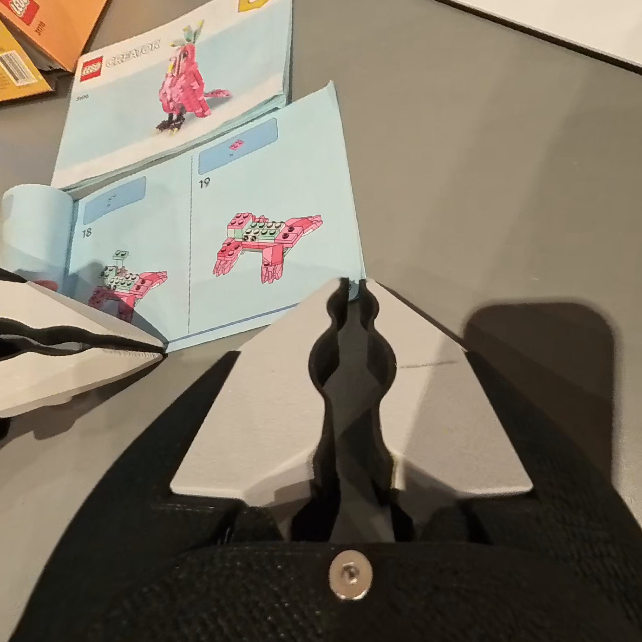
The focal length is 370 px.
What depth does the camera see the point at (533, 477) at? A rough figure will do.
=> 0.06 m
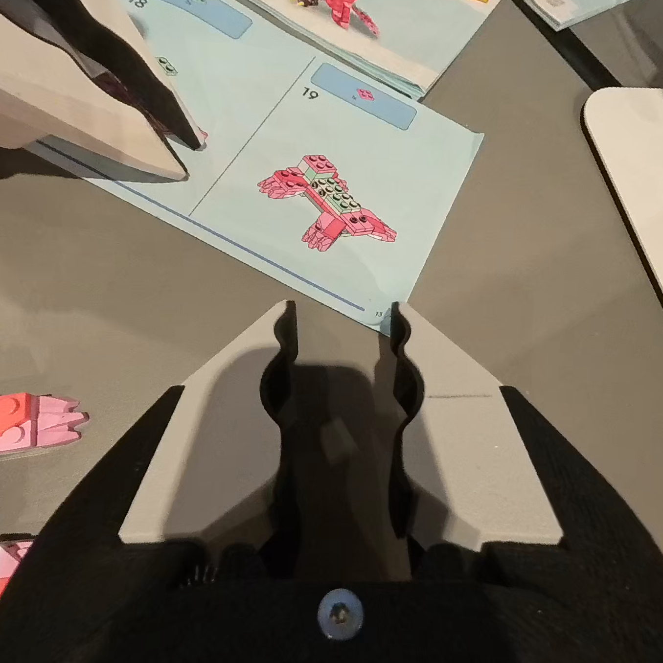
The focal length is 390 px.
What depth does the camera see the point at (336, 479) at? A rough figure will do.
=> 0.14 m
